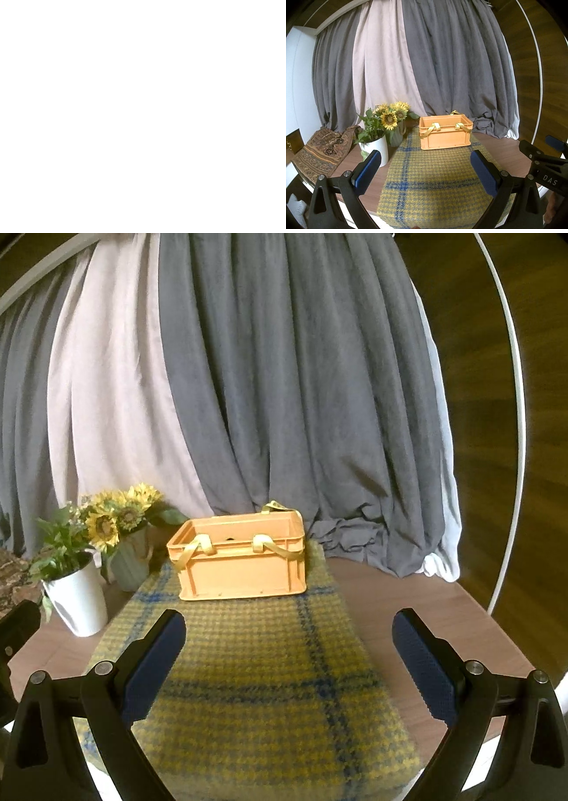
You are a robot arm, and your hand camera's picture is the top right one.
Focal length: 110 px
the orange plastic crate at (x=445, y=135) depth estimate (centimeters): 56
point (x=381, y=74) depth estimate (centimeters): 63
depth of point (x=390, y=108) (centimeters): 55
